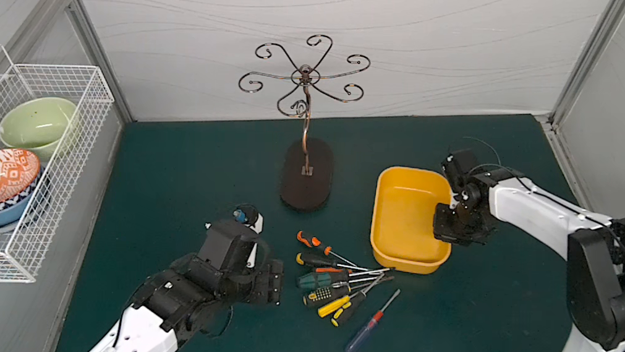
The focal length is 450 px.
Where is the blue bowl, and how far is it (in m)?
(8, 213), 0.583 m
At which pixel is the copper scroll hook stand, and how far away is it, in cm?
(295, 102), 79.8 cm
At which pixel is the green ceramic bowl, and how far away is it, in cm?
(39, 124), 75.0 cm
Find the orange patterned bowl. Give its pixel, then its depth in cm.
(4, 174), 65.7 cm
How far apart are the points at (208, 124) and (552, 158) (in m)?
0.946
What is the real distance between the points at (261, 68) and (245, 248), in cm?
40.9
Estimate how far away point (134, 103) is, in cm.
122.0
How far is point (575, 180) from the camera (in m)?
1.153
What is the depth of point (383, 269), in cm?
94.0
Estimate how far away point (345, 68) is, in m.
0.872
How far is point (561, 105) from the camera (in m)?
1.218
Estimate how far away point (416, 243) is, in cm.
99.3
